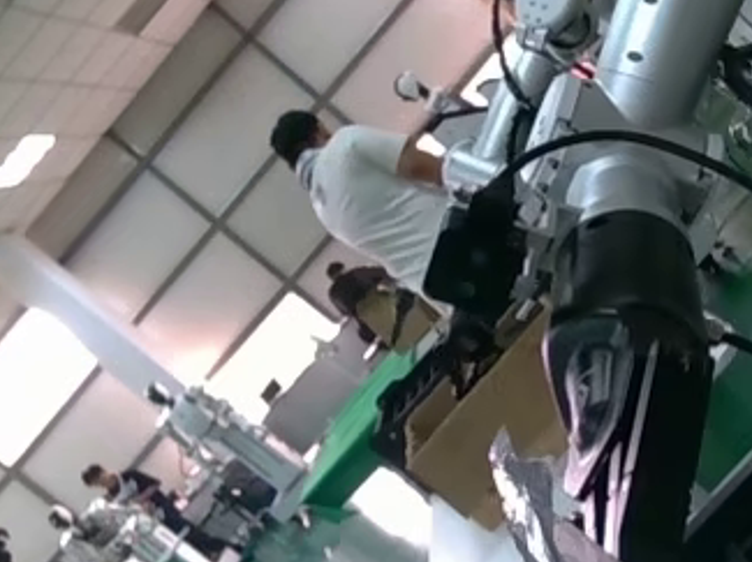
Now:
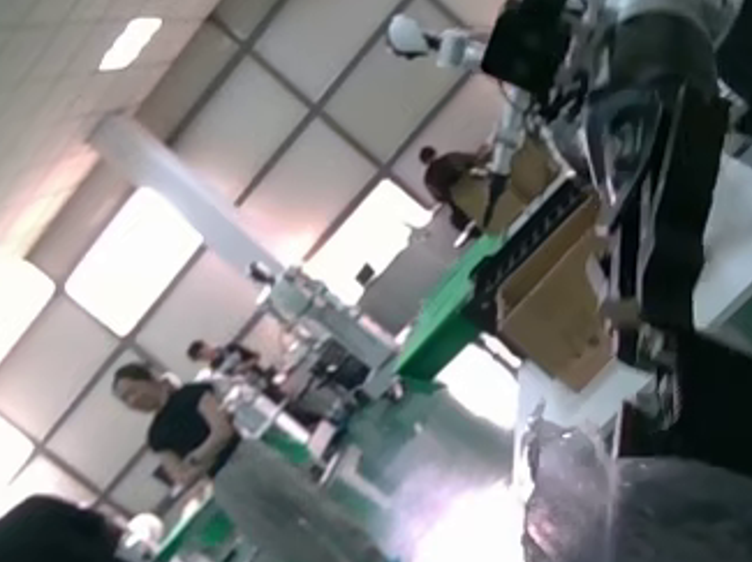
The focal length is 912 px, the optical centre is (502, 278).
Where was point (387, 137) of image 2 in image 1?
[292, 251]
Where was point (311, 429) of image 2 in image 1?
[214, 558]
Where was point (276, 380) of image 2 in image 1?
[177, 506]
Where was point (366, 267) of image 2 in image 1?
[272, 383]
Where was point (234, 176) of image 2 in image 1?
[133, 294]
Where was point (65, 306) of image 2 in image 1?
out of view
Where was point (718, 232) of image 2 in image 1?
hidden
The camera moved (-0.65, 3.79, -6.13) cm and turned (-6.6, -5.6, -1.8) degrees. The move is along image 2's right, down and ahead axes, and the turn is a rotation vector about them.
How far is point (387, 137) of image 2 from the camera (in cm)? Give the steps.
In image 1: (292, 251)
Lens distortion: small
Corrected for the turn = (292, 251) rotated by (6.6, 5.6, 1.8) degrees = (385, 141)
Shift in y = 141 − 137 = 4 px, too small to triangulate
Depth by eye ≈ 720.6 cm
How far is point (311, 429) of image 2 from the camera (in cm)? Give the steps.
In image 1: (214, 558)
Lens distortion: small
Corrected for the turn = (214, 558) rotated by (6.6, 5.6, 1.8) degrees = (309, 434)
Shift in y = 434 − 429 = 5 px, too small to triangulate
Depth by eye ≈ 667.7 cm
